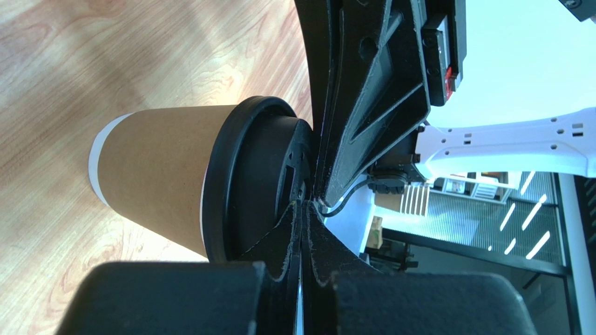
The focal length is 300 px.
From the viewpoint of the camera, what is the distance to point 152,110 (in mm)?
162

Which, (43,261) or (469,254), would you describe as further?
(469,254)

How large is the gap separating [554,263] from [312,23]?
4.712 meters

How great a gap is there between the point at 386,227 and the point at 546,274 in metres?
1.922

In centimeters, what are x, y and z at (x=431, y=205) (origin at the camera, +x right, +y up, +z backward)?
(188.4, -51.8, -439.8)

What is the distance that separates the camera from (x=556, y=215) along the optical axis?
3798 mm

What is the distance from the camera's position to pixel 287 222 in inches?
4.37

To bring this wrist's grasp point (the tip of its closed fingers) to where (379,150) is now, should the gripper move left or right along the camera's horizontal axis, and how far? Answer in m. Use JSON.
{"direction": "right", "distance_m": 0.044}

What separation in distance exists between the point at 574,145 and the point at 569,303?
432.2 cm

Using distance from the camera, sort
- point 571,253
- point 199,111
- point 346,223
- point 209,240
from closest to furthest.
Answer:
1. point 209,240
2. point 199,111
3. point 346,223
4. point 571,253

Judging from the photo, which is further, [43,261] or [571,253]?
[571,253]

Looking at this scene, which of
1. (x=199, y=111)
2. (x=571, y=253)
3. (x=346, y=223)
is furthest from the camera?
(x=571, y=253)

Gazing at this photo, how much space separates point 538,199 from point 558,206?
0.694ft

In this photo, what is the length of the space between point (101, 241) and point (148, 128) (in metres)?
0.078

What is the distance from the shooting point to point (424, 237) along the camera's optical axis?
4.128 m

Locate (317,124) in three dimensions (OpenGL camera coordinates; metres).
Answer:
(0.008, 0.023, -0.153)

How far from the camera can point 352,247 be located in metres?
0.794

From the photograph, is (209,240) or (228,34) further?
(228,34)

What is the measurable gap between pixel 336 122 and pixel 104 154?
0.116 meters

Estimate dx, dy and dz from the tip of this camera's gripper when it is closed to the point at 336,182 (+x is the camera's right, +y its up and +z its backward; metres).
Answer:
(0.018, 0.013, -0.006)

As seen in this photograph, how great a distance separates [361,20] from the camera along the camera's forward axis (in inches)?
4.73

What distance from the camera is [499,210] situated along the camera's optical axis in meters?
4.072

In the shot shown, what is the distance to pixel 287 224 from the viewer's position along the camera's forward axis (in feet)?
0.356

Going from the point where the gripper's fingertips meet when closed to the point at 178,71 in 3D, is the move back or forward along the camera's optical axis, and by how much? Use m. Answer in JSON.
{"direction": "forward", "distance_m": 0.052}

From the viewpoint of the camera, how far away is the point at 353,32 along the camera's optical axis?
124 millimetres

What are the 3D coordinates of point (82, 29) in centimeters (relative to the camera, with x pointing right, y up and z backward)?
(-10.6, 6.8, -14.5)

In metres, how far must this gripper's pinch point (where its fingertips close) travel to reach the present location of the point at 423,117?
0.084
